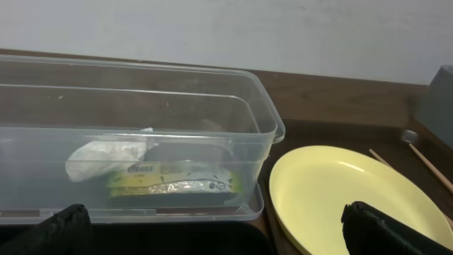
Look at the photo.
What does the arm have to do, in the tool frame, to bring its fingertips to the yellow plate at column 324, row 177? right: 5.2 inches; down: 6.0 inches; forward: 8.5 inches
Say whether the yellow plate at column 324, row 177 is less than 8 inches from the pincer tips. no
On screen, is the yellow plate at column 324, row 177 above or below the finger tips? above
